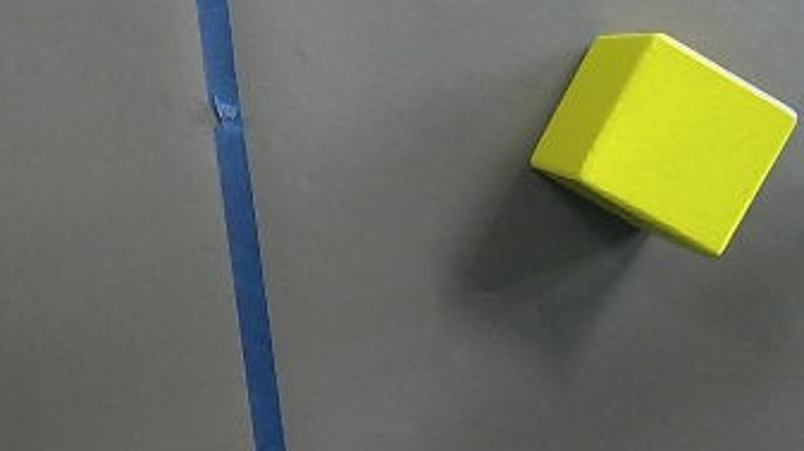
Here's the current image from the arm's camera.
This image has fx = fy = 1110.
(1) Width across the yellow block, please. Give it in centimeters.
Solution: 6.2 centimeters
